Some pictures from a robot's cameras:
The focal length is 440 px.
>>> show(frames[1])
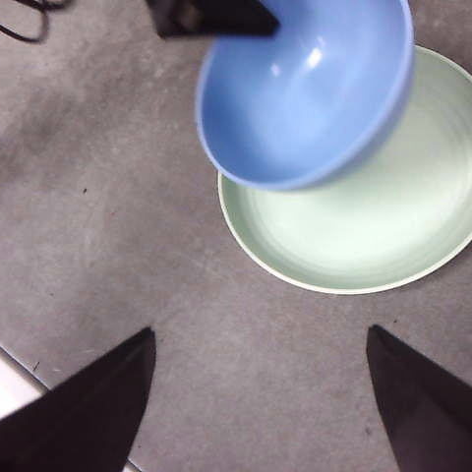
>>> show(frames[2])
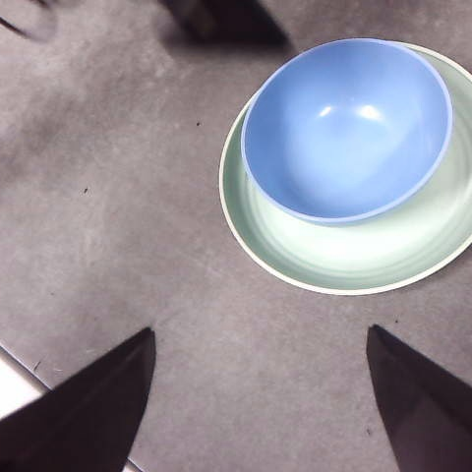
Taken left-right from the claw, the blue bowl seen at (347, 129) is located 0.07 meters to the right.
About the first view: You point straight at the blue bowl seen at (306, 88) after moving 0.03 meters to the right and 0.06 meters up.
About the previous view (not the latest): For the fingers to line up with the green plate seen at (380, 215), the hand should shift 0.09 meters to the right.
